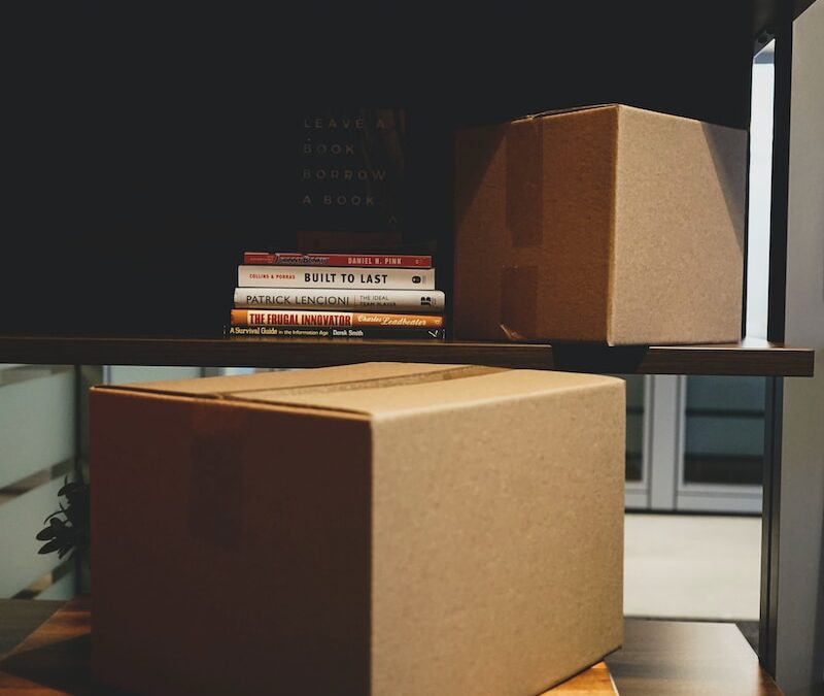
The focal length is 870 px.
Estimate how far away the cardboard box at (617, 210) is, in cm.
100.7
